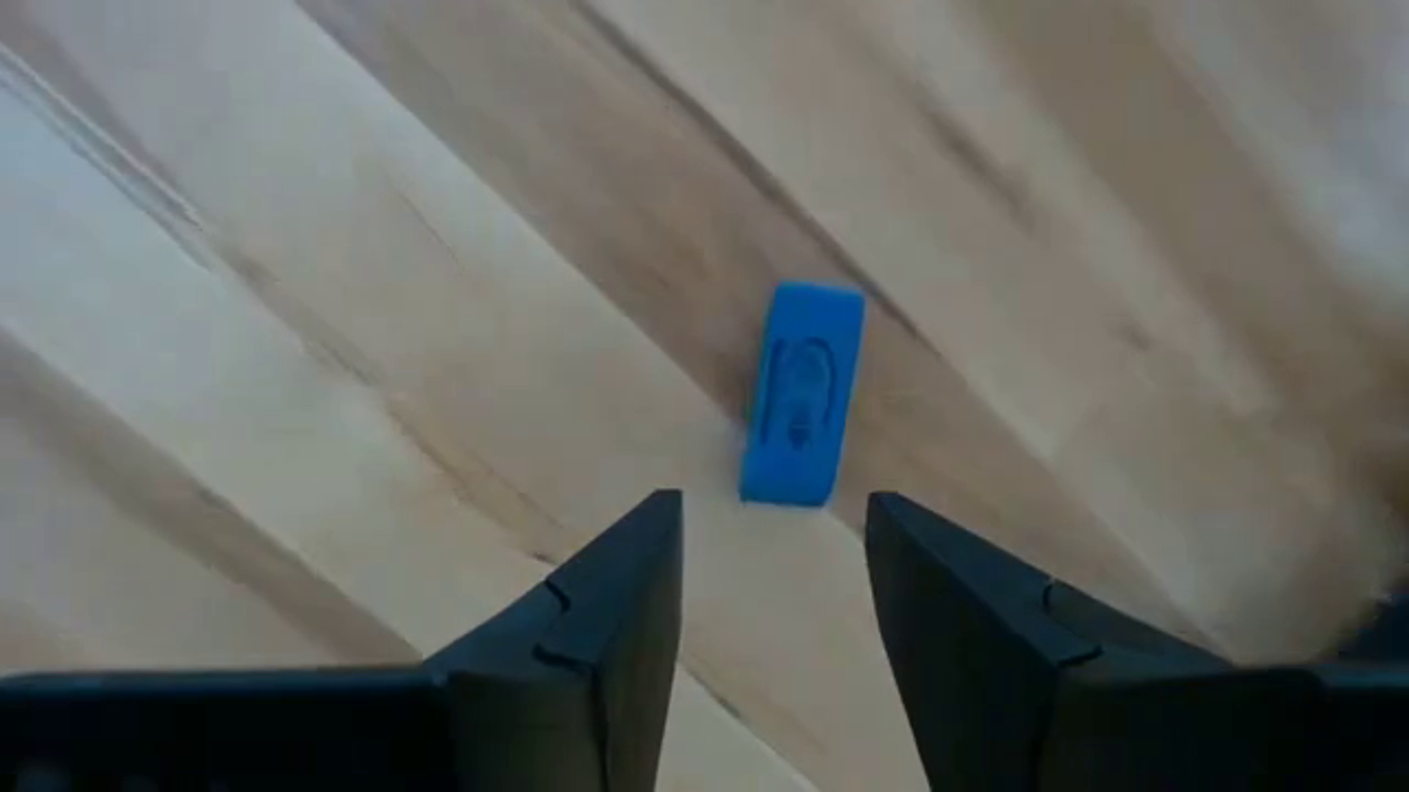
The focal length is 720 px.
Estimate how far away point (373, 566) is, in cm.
15.5
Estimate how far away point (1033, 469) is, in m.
0.17
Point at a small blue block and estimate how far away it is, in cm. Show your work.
Pixel: (802, 397)
Edge pixels: (784, 504), (821, 284)
Apparent size = sqrt((821 - 784)**2 + (504 - 284)**2) = 223 px
Physical size ~ 4.8 cm
Depth = focal length * physical size / apparent size = 720 * 4.8 / 223 = 15.5 cm
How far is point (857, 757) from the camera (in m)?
0.18
